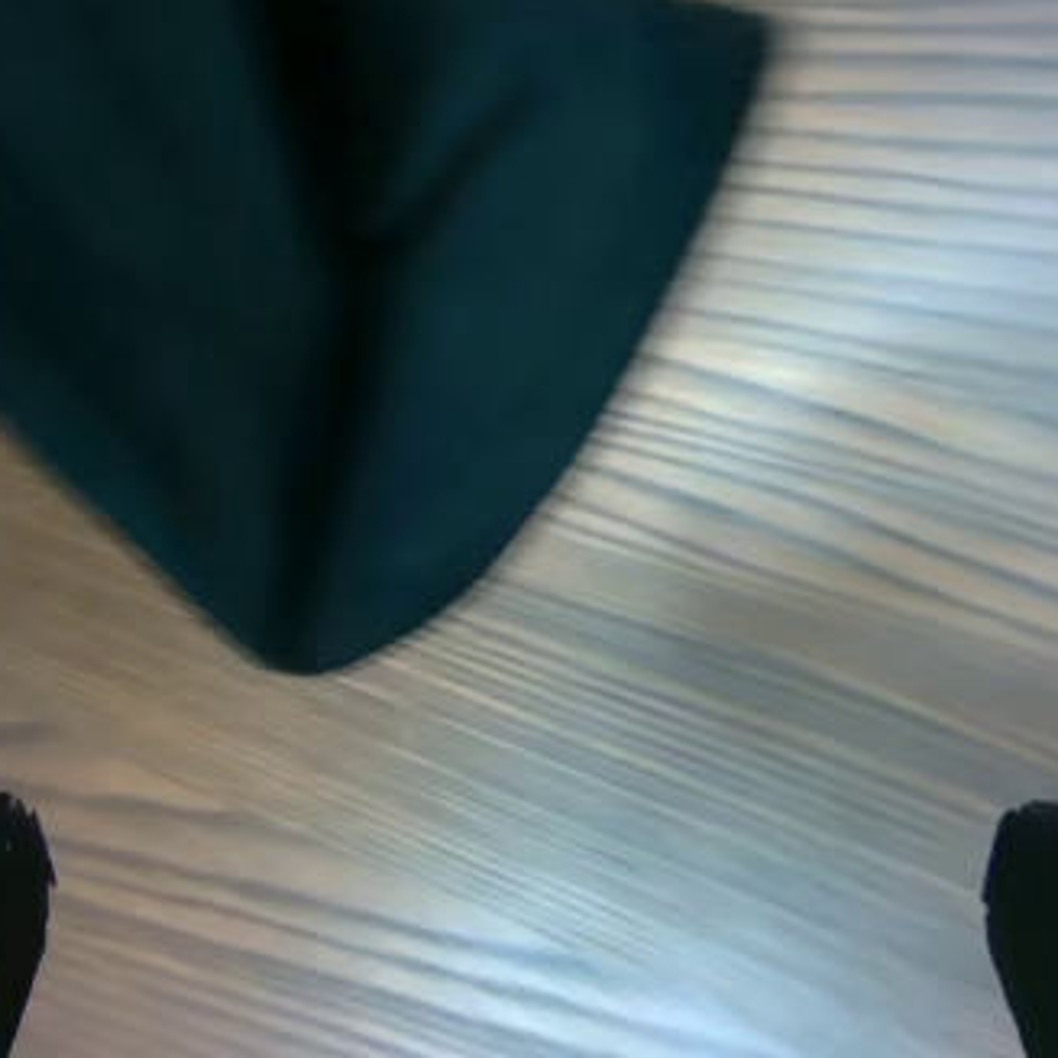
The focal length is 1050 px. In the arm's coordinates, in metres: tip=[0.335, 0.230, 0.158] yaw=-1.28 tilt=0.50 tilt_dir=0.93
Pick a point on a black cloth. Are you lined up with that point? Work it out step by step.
Black cloth: at (270, 205)
Going straight down, the gripper lands at: (733, 591)
Gap right in the image ≈ -0.110 m
Gap up in the image ≈ 0.093 m
Image right, in the arm's axes = (cos(yaw), sin(yaw)) = (cos(-1.28), sin(-1.28)) = (0.287, -0.958)
Image up, in the arm's axes = (-sin(yaw), cos(yaw)) = (0.958, 0.287)
Move = gap right × image right + gap up × image up = -0.110 × (0.287, -0.958) + 0.093 × (0.958, 0.287) = (0.058, 0.132) m
Goal = tip + move = (0.335, 0.230) + (0.058, 0.132) = (0.393, 0.362) m
Length of the move = √(0.058² + 0.132²) = 0.144 m
Lined up (within 0.02 m)? 0.144 ≥ 0.02, so no
